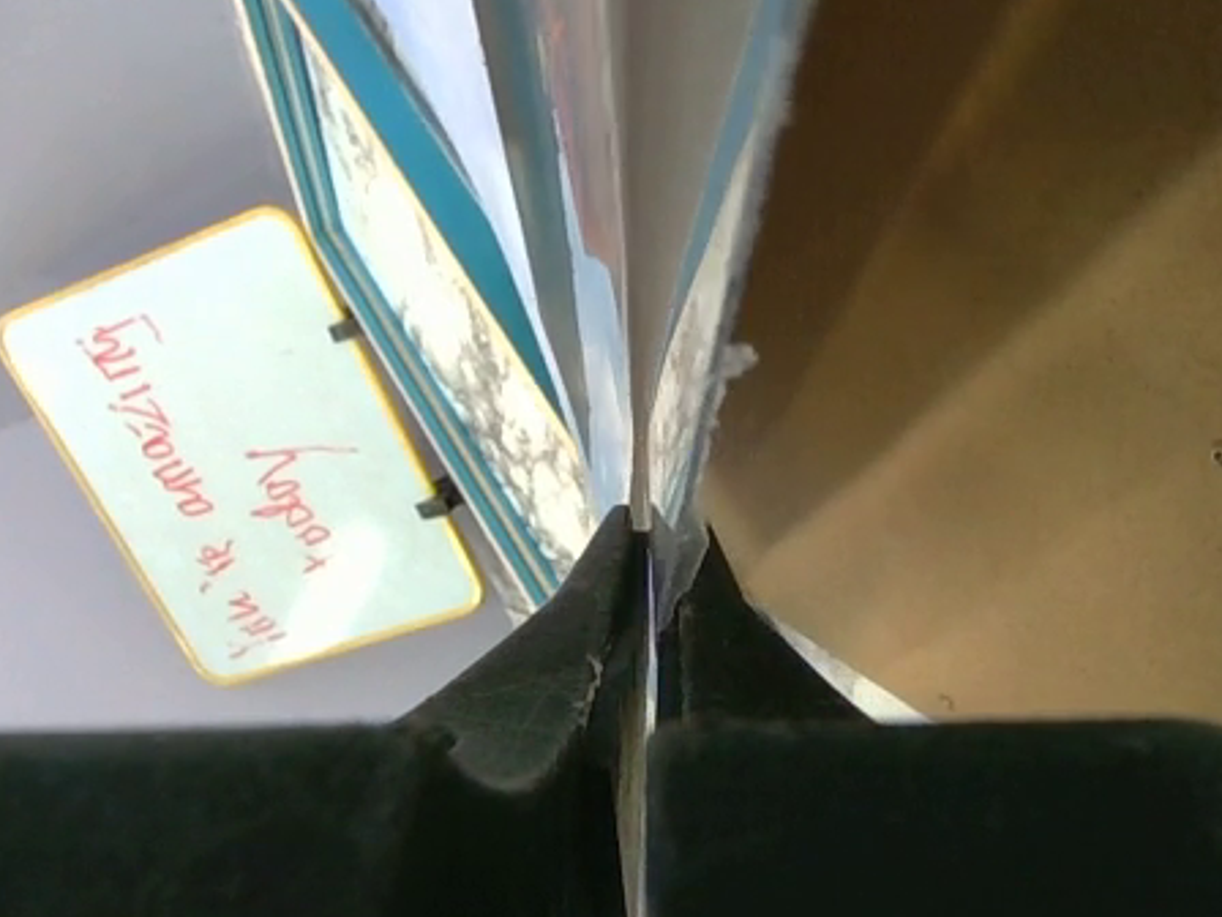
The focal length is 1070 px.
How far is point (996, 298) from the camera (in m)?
0.189
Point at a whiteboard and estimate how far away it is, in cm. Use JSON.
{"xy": [233, 440], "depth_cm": 82.9}
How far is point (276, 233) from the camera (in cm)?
76.5
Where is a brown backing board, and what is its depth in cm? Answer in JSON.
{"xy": [1010, 468], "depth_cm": 21.0}
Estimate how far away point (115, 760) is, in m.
0.033
